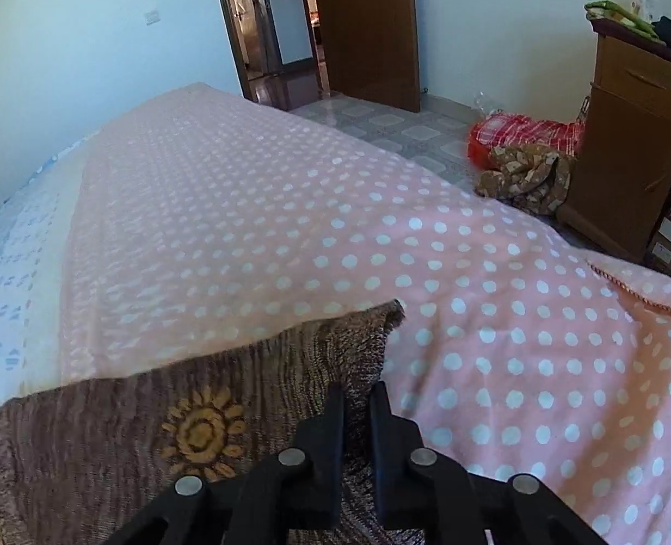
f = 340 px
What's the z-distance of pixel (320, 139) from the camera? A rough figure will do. Somewhere near 39cm.
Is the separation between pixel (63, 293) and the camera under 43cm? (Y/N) Y
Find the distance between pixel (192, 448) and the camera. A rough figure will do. Close to 14cm.
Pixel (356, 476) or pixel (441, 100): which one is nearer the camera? It's pixel (356, 476).
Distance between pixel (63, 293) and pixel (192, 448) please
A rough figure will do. Roughly 28cm in a straight line.
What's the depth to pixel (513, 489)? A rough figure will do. I'd say 5cm.
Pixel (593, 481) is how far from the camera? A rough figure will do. About 10cm.
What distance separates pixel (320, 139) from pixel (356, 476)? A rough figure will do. Somewhere around 37cm.
